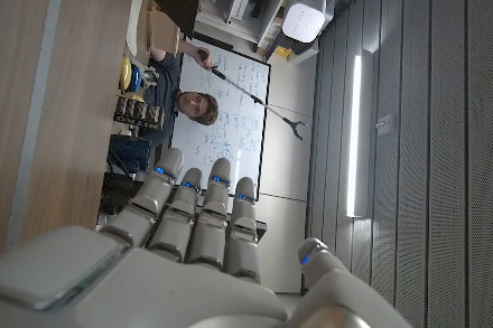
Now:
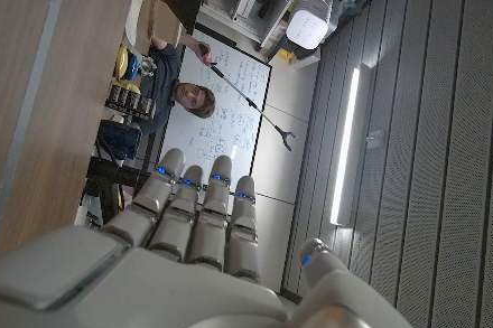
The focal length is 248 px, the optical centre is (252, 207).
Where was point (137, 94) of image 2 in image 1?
[144, 104]
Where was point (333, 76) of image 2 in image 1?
[333, 67]
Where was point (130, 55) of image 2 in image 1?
[132, 66]
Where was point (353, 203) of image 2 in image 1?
[369, 193]
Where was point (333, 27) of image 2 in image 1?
[329, 17]
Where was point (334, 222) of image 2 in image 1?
[351, 214]
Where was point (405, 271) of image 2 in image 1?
[433, 258]
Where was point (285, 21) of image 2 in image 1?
[279, 18]
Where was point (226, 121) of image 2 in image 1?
[230, 125]
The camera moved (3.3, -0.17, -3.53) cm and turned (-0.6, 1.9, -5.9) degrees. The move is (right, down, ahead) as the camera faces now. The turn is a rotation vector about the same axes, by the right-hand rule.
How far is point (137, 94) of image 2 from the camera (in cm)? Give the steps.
Same point in image 1: (144, 104)
Lens distortion: small, but non-square pixels can throw off triangulation
Depth by eye ≈ 60.8 cm
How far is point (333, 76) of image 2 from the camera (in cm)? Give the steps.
Same point in image 1: (333, 67)
Lens distortion: small, but non-square pixels can throw off triangulation
Depth by eye ≈ 248.9 cm
